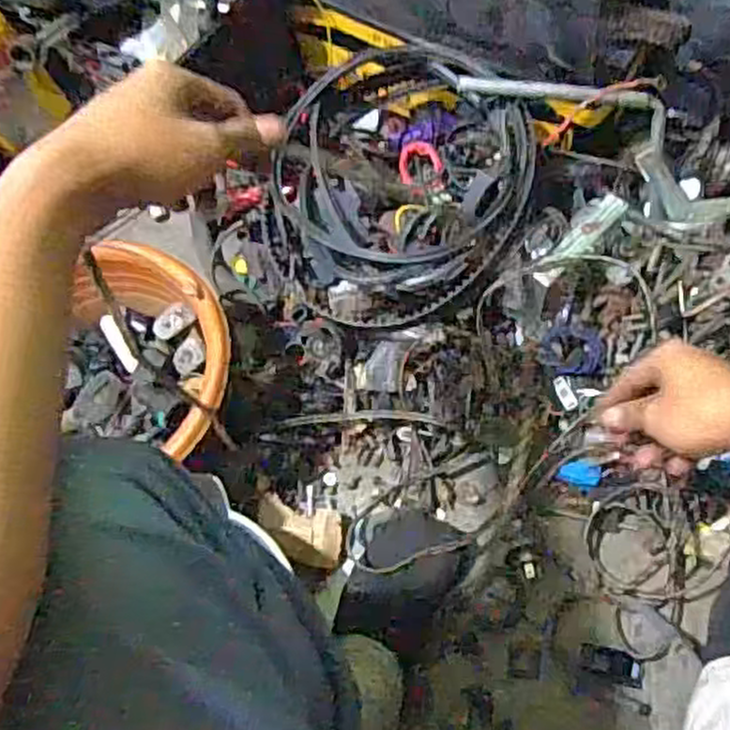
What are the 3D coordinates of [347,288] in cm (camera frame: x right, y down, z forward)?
(-1.6, -8.0, 78.2)

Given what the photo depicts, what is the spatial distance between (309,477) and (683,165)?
21.40 inches

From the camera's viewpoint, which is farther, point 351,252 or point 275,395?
point 275,395

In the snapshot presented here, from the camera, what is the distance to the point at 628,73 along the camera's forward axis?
768mm

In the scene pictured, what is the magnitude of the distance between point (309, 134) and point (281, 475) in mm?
360

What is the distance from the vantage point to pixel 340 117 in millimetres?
835

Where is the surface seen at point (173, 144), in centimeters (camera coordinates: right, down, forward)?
(-9.1, -10.7, 37.0)

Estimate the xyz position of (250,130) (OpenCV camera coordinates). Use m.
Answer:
(-0.063, -0.131, 0.421)

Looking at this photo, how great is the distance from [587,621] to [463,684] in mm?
131

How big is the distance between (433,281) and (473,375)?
0.101m

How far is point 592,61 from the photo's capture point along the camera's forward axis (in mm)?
746

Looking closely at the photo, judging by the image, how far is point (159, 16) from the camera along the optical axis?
0.869 m

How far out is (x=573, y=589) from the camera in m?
0.712

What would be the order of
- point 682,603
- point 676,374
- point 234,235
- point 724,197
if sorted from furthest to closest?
point 234,235 → point 724,197 → point 682,603 → point 676,374

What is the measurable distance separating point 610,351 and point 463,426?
6.67 inches

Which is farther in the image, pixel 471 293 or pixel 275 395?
pixel 275 395

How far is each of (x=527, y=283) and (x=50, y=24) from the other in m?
0.577

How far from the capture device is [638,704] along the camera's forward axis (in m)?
0.666

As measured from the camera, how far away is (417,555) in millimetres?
734

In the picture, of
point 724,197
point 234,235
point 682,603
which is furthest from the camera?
point 234,235

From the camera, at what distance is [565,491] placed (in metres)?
0.732

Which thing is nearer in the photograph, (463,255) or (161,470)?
(161,470)

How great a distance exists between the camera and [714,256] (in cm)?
76.3
